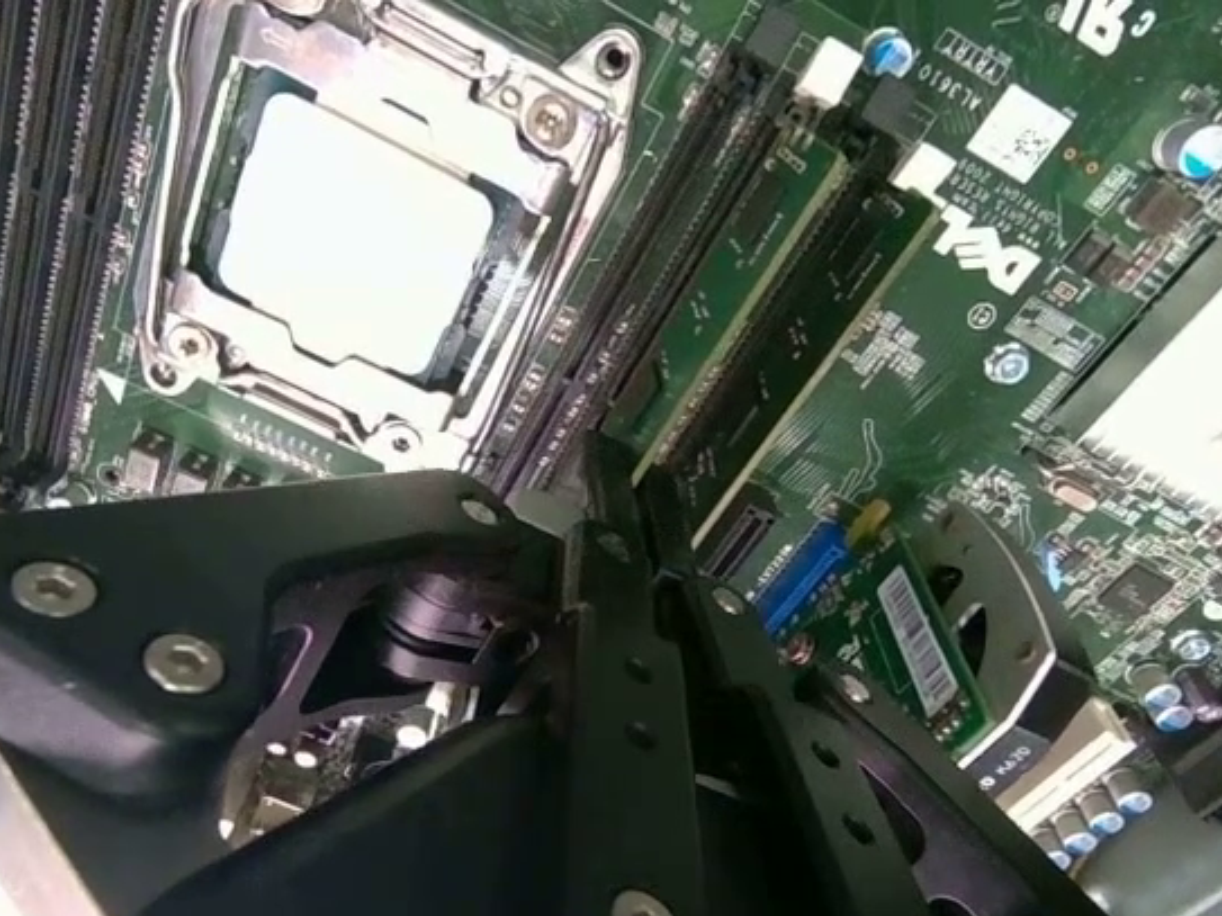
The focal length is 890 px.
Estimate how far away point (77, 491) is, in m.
0.204
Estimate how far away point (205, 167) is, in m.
0.160
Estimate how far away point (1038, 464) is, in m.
0.179
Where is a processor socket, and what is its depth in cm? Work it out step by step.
Position in the image: (388, 185)
Opposite edges: (158, 200), (577, 257)
Apparent span = √((577 - 158)² + (257 - 200)²) = 423 px
True span ≈ 7.8 cm
Depth = focal length × true span / apparent span = 890 × 7.8 / 423 = 16.4 cm
